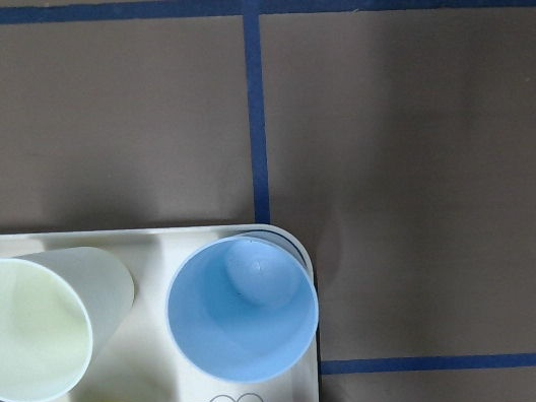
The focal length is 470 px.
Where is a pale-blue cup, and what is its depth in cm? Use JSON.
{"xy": [242, 299], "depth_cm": 31.8}
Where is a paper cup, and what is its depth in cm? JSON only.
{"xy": [68, 324], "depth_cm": 30.7}
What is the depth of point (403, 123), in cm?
30.3
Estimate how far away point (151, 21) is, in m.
0.290
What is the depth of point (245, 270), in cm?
31.7
